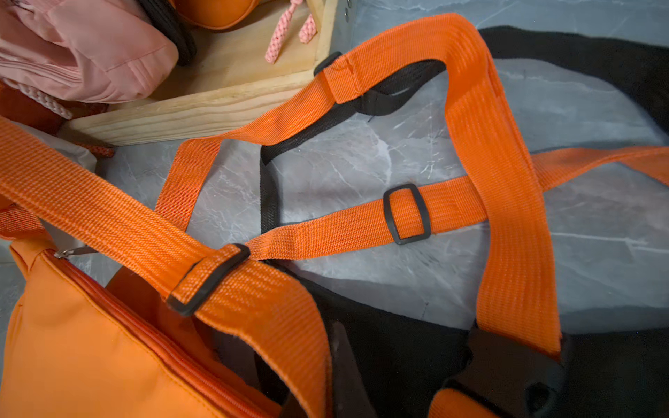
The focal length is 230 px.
camera depth of pixel (317, 271) - 0.205 m.
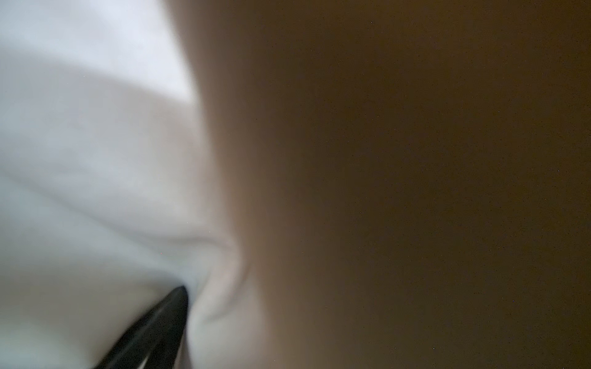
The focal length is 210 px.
camera depth of pixel (181, 287) - 0.091 m.
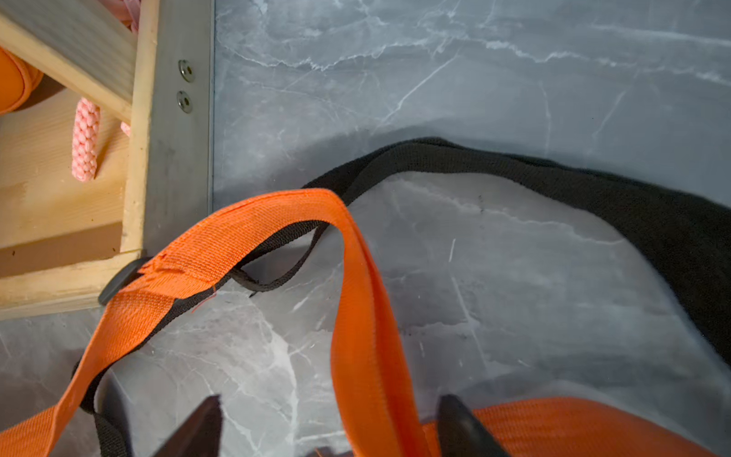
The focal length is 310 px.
camera depth of pixel (554, 74) - 0.172 m.
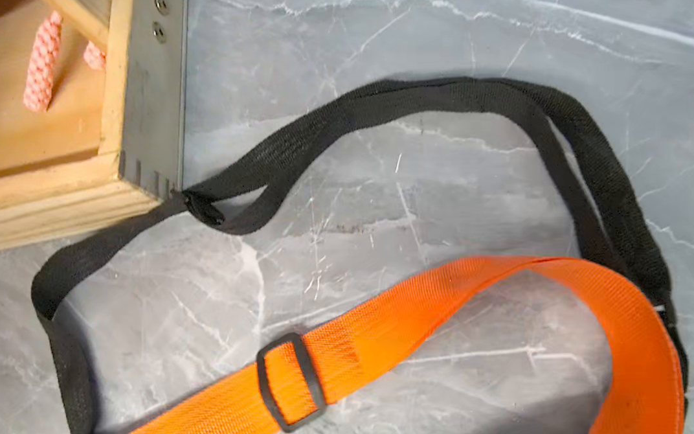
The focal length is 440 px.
camera depth of pixel (45, 65) - 0.334 m.
